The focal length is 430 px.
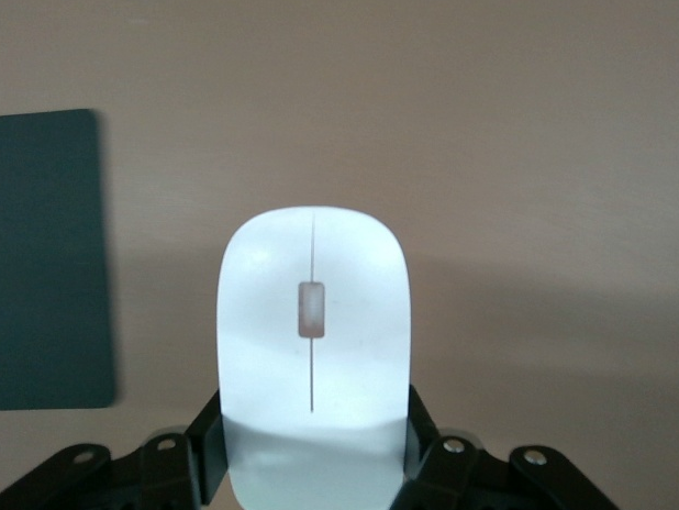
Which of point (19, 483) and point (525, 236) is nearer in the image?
point (19, 483)

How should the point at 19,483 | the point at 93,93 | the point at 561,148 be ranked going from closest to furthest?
the point at 19,483 → the point at 561,148 → the point at 93,93

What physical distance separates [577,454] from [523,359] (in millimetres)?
70

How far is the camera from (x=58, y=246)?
297 millimetres

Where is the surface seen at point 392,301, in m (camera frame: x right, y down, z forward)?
(0.015, 0.013, 0.116)

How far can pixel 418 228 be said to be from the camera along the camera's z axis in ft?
0.910

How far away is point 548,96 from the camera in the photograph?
0.886ft

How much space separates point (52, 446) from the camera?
0.981 feet

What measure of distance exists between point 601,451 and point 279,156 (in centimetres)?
28.4

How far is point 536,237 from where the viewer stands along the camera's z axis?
271mm

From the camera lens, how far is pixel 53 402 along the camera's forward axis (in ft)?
0.980

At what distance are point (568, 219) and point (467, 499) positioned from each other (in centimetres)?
22.8

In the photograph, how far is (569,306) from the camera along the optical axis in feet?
0.885

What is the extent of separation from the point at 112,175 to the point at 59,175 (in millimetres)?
38

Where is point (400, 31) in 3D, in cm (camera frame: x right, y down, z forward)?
(4.0, -14.6, 27.7)

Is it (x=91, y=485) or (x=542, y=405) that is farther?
(x=542, y=405)

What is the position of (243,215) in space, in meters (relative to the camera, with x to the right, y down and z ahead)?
(-0.064, -0.026, 0.287)

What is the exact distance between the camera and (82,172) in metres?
0.295

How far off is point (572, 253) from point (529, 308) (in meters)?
0.045

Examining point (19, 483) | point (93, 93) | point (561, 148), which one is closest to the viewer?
point (19, 483)

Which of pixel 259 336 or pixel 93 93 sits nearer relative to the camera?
pixel 259 336

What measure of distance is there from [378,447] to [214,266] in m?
0.197

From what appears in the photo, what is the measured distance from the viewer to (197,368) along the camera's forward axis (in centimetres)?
29.0
